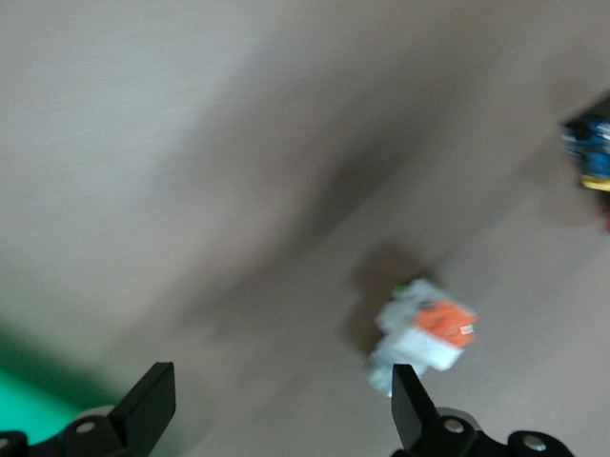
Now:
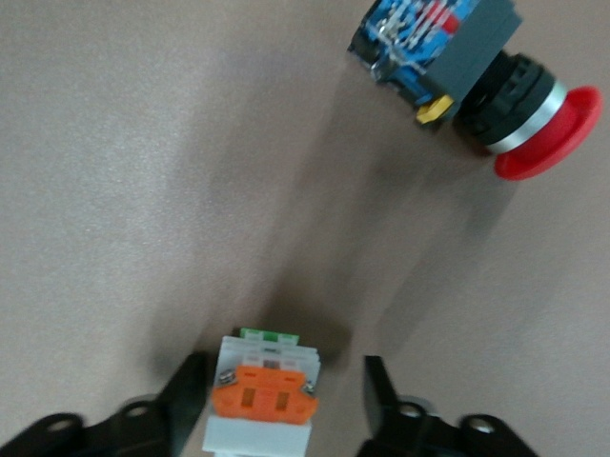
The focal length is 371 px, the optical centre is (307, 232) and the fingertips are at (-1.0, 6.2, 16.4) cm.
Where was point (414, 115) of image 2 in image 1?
[579, 178]
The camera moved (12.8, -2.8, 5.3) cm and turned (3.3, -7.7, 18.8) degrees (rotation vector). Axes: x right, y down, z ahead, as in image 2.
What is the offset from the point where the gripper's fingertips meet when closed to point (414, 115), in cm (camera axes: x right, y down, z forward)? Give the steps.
In image 1: (579, 178)
Lens distortion: small
Corrected for the turn = (579, 178) rotated by (-3.3, 7.7, -18.8) degrees = (625, 93)
Disparity in x = 625 - 414 = 211 px
Pixels from centre = 625 - 307 = 318 px
Depth = (focal length × move right - pixels from centre × move ahead) / disparity = (371 × 12.8 - 318 × 5.3) / 211 = (4748.8 - 1685.4) / 211 = 3063.4 / 211 = 14.5 cm
Right of the camera = (x - centre x) × depth / focal length = (414 - 307) × 14.5 / 371 = 4.2 cm
Down from the camera = (y - centre y) × depth / focal length = (115 - 232) × 14.5 / 371 = -4.6 cm
From the fingertips = (right, down, depth) - fingertips = (4.2, -4.6, 14.5) - (-1.0, 6.2, 16.4) = (5.2, -10.8, -1.9) cm
Between the fingers? no
